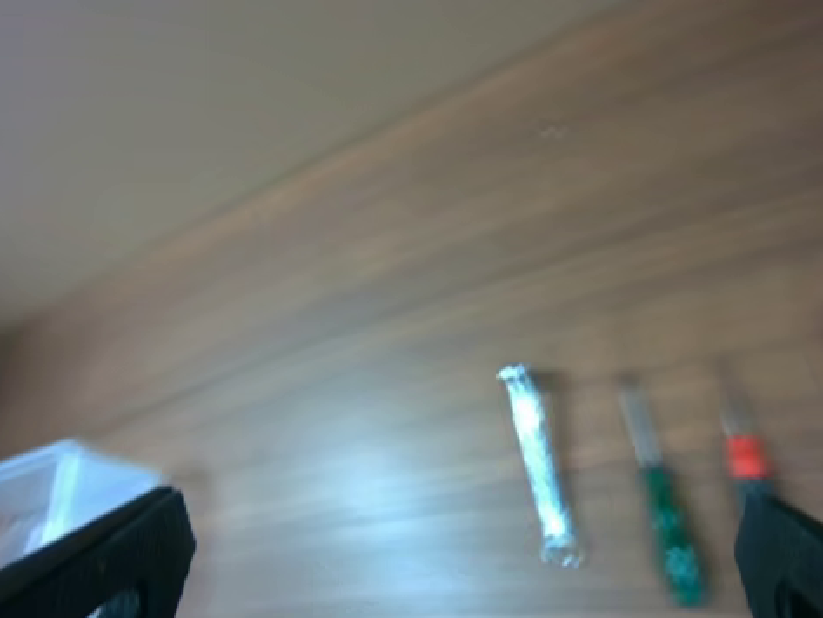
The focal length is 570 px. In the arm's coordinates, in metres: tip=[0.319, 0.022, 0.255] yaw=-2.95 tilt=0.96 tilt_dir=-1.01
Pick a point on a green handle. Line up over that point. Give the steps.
Green handle: at (679, 556)
Where the gripper would land: (682, 558)
Gap right in the picture: about -0.002 m
Gap up in the picture: about 0.001 m
Picture right, in the arm's axes = (cos(yaw), sin(yaw)) = (cos(-2.95), sin(-2.95)) = (-0.982, -0.190)
Picture up, in the arm's axes = (-sin(yaw), cos(yaw)) = (0.190, -0.982)
Move = gap right * picture right + gap up * picture up = -0.002 * (-0.982, -0.190) + 0.001 * (0.190, -0.982) = (0.002, -0.001) m
New position = tip + move = (0.319, 0.022) + (0.002, -0.001) = (0.321, 0.021) m
Distance to move = sqrt(0.002^2 + (-0.001)^2) = 0.002 m
Already lined up (within 0.02 m)? 0.002 < 0.02, so yes
